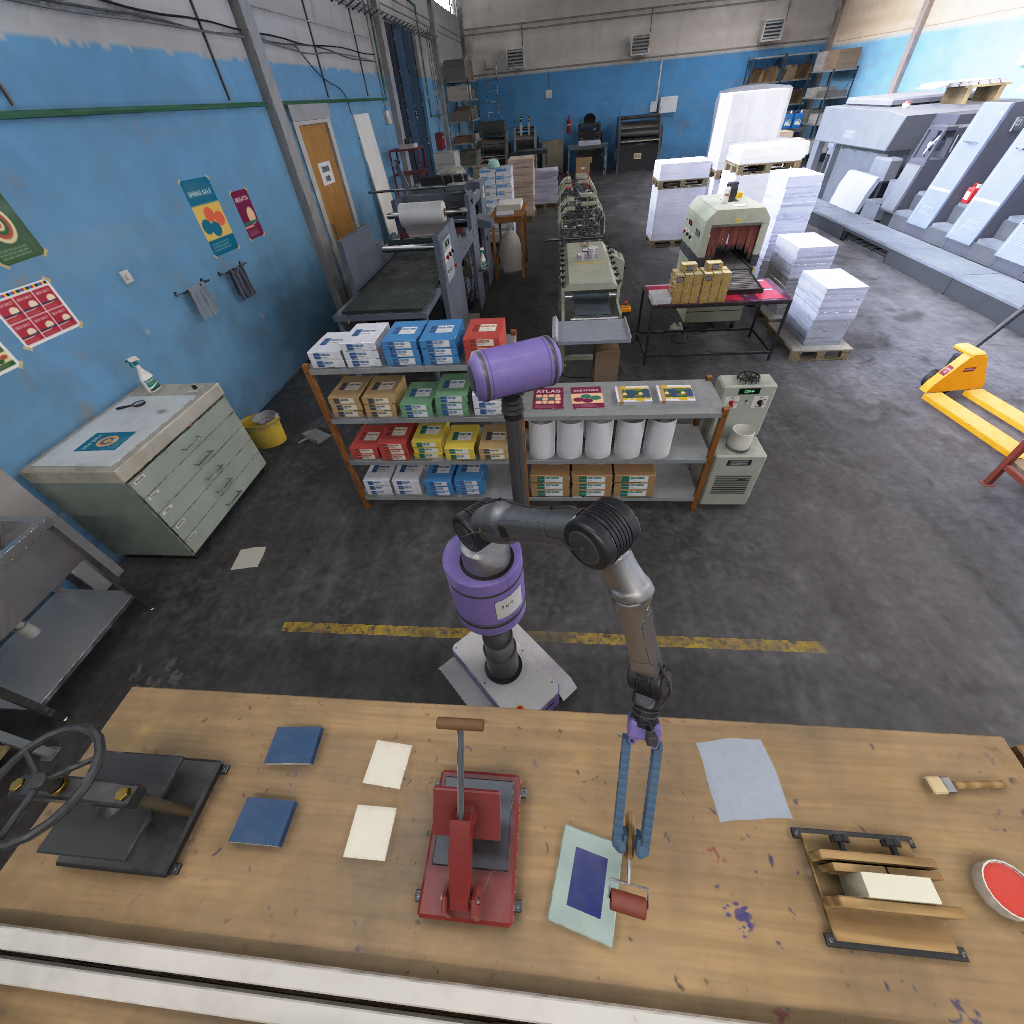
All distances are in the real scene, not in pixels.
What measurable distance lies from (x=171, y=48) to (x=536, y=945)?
6.48m

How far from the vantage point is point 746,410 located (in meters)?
2.80

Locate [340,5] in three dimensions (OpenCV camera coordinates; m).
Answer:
(-2.651, -7.829, 6.381)

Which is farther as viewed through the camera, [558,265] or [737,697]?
[558,265]

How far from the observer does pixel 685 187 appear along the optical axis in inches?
295.56

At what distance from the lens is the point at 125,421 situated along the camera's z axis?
2921mm

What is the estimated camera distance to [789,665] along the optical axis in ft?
7.51

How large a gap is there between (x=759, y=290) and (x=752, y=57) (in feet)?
56.80

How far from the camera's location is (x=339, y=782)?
1.27 m

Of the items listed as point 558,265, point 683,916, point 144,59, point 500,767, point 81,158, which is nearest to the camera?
point 683,916

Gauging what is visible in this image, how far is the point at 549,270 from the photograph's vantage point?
301.89 inches

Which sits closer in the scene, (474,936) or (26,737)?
(474,936)

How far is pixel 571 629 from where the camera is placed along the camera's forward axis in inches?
99.74

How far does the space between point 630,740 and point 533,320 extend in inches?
237.69

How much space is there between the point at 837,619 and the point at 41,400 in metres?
5.22

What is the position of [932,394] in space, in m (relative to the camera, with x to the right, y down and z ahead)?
(3.937, -1.100, 3.865)

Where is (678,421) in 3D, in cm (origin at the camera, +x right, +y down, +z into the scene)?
(161.1, -87.6, 399.4)

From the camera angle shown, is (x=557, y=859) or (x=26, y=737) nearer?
(x=557, y=859)

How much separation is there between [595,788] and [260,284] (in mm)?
5786

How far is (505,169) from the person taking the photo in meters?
8.08

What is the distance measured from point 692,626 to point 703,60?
20792 millimetres

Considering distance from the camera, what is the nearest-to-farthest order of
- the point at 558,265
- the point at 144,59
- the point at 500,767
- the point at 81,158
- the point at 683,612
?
the point at 500,767 < the point at 683,612 < the point at 81,158 < the point at 144,59 < the point at 558,265

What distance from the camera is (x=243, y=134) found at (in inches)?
174.63
